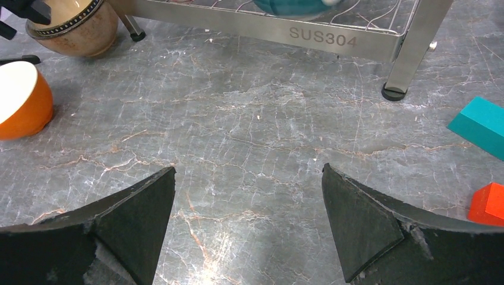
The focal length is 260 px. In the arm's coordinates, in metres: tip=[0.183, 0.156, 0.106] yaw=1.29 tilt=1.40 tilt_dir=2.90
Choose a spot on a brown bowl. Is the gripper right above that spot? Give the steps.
Brown bowl: pixel (78, 35)
Spot straight below the gripper: (272, 213)
Error right in the picture ≈ -0.252 m
Error up in the picture ≈ 0.241 m
Picture right, in the arm's axes = (cos(yaw), sin(yaw)) = (cos(1.29), sin(1.29)) = (0.277, 0.961)
Picture up, in the arm's axes = (-sin(yaw), cos(yaw)) = (-0.961, 0.277)
Move = error right × picture right + error up × picture up = -0.252 × (0.277, 0.961) + 0.241 × (-0.961, 0.277) = (-0.301, -0.175) m
New position = tip + move = (0.183, 0.156) + (-0.301, -0.175) = (-0.118, -0.019) m
Length of the move = √((-0.301)² + (-0.175)²) = 0.348 m
Lined up (within 0.02 m)? 0.348 ≥ 0.02, so no
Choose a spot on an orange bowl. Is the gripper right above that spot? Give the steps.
Orange bowl: pixel (25, 90)
Spot straight below the gripper: (272, 213)
Error right in the picture ≈ -0.314 m
Error up in the picture ≈ 0.164 m
Picture right, in the arm's axes = (cos(yaw), sin(yaw)) = (cos(1.29), sin(1.29)) = (0.277, 0.961)
Picture up, in the arm's axes = (-sin(yaw), cos(yaw)) = (-0.961, 0.277)
Move = error right × picture right + error up × picture up = -0.314 × (0.277, 0.961) + 0.164 × (-0.961, 0.277) = (-0.245, -0.256) m
New position = tip + move = (0.183, 0.156) + (-0.245, -0.256) = (-0.062, -0.100) m
Length of the move = √((-0.245)² + (-0.256)²) = 0.354 m
Lined up (within 0.02 m)? 0.354 ≥ 0.02, so no
